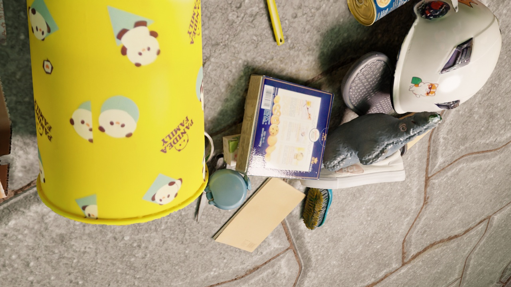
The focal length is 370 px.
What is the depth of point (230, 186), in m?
0.594
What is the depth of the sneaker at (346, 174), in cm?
85.4
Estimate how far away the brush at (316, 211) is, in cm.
94.4
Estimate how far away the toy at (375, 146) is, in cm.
75.7
